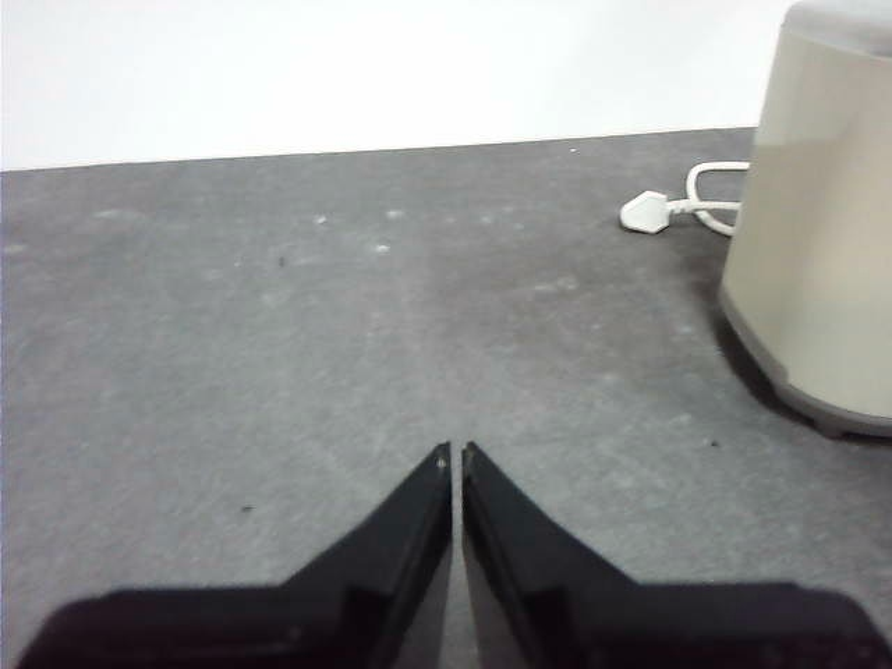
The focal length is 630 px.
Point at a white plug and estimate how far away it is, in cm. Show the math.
Pixel: (643, 215)
Edges: (620, 212), (669, 212)
Size in pixels = 669 - 620 = 49 px
Real size ≈ 3.9 cm
Distance from the camera = focal length * real size / size in pixels = 630 * 3.9 / 49 = 50.1 cm
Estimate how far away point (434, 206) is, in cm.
57.2
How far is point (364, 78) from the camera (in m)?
0.679
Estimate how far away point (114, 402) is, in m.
0.339
